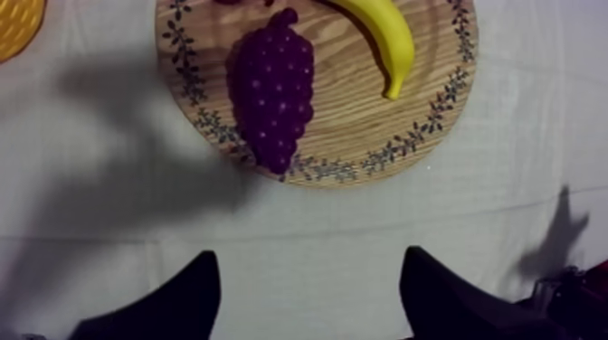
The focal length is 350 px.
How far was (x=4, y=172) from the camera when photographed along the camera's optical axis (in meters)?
0.276

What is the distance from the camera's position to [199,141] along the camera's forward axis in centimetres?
31.3

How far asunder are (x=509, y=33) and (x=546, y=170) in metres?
0.190

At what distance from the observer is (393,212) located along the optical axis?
357 millimetres

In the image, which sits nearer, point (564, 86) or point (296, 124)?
point (296, 124)

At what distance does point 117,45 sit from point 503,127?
1.407 ft

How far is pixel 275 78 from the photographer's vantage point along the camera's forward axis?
26.6cm

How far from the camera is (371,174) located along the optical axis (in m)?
0.335

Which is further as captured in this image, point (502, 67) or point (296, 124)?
point (502, 67)

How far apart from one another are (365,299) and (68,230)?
1.086 ft

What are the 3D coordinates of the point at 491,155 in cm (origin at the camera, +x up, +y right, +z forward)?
(2.0, 22.1, 36.9)

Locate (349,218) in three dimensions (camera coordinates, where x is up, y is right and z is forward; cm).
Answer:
(-4.6, 4.6, 35.0)

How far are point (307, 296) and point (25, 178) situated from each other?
0.330 m

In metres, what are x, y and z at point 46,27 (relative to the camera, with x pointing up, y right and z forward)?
(0.149, -0.262, 0.262)

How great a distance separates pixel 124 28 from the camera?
282mm

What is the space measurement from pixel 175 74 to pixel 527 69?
40.4cm

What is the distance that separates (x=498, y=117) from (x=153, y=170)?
0.381 metres

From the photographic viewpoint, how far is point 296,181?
12.71 inches

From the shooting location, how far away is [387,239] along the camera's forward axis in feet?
1.185

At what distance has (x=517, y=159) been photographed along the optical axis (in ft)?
1.238

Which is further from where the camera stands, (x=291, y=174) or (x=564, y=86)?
(x=564, y=86)
